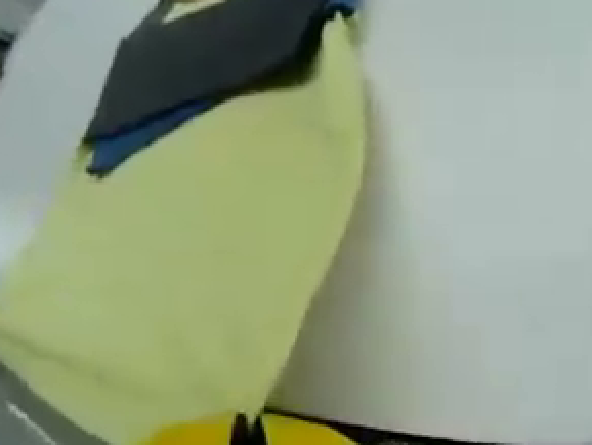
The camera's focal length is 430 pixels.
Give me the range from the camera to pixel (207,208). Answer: It's about 25.1 cm away.
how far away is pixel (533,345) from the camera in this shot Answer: Depth: 13.2 cm.
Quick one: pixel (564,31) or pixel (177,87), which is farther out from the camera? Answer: That's pixel (177,87).
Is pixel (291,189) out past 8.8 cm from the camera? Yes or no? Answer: Yes
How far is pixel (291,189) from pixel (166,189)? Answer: About 11.6 cm apart.
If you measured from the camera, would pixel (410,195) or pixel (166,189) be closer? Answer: Pixel (410,195).
